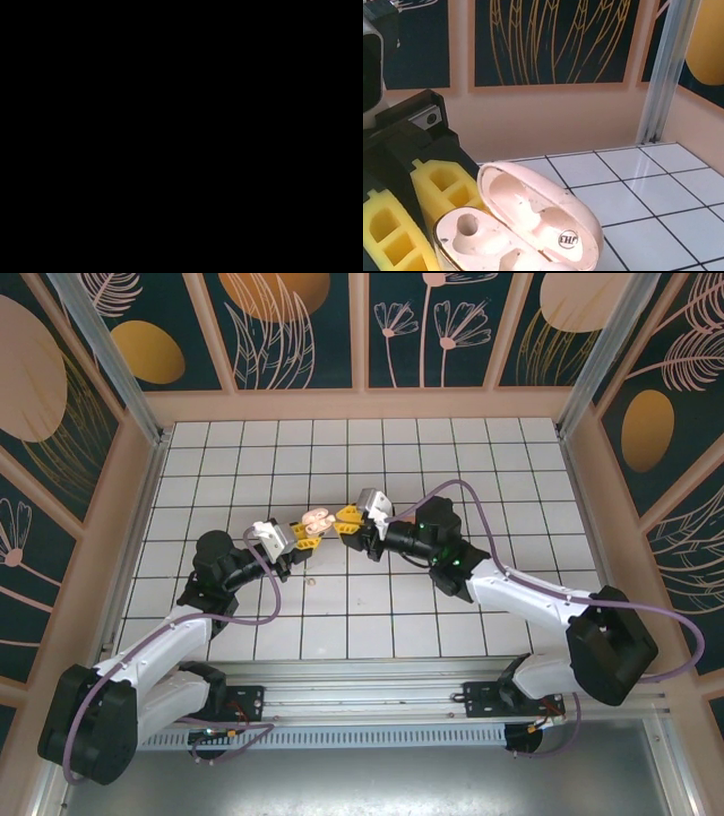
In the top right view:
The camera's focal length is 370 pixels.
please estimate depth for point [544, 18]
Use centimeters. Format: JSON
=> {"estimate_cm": 66}
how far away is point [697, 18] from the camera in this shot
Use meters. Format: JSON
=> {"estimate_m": 0.73}
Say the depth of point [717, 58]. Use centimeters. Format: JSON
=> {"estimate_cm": 69}
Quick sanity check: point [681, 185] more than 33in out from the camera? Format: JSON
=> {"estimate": false}
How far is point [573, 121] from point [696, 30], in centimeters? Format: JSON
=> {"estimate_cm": 29}
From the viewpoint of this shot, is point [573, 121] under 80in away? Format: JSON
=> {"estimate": true}
